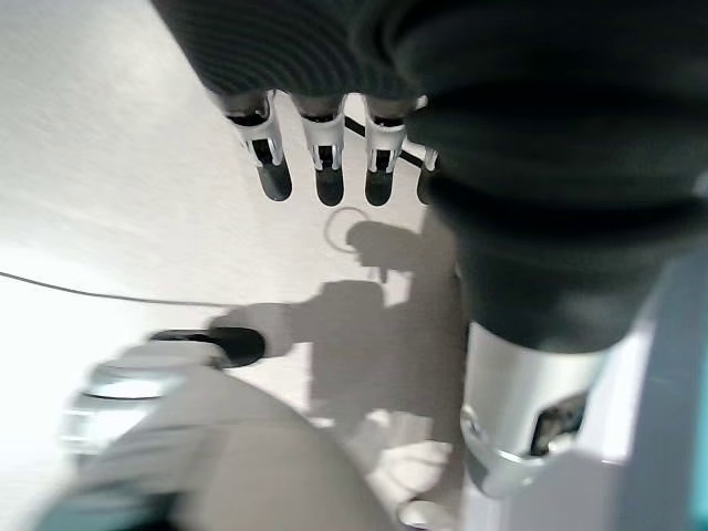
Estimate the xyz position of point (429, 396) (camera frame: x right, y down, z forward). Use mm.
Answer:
(174, 228, 732)

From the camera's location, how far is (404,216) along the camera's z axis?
73.5 cm

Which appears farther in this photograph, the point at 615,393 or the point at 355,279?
the point at 355,279

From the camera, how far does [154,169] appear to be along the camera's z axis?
0.574 metres

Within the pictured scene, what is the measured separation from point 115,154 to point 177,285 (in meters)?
0.229

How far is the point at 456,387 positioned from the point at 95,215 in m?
0.749

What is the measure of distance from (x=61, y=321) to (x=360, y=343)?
48.5 cm

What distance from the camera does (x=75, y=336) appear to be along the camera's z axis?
19.91 inches

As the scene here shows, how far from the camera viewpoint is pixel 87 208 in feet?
1.734

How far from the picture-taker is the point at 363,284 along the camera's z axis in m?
0.699

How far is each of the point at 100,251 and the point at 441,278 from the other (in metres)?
0.635

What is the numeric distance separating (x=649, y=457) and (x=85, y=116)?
36.25 inches

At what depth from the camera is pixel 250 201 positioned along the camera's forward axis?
24.89 inches

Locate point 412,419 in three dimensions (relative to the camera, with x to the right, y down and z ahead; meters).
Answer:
(0.133, 0.272, 0.716)

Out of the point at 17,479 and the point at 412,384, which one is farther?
the point at 412,384

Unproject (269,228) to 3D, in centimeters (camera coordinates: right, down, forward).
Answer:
(-15.1, -11.9, 64.1)

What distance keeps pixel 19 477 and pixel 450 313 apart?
765mm

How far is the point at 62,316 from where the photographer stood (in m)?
0.502

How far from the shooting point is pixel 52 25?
535 millimetres

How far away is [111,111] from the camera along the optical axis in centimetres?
55.7

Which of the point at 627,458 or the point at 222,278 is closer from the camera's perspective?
the point at 627,458
